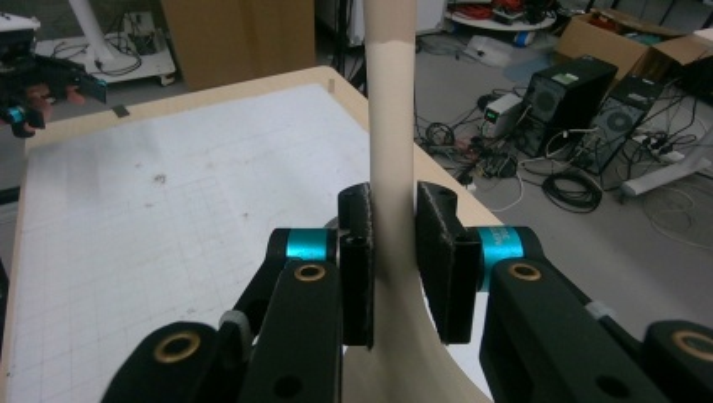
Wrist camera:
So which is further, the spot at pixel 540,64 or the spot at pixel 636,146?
The spot at pixel 540,64.
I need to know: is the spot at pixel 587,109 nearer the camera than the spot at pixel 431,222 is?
No.
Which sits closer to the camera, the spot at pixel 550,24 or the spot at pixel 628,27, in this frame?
The spot at pixel 628,27.
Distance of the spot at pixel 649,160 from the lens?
1.71 meters.
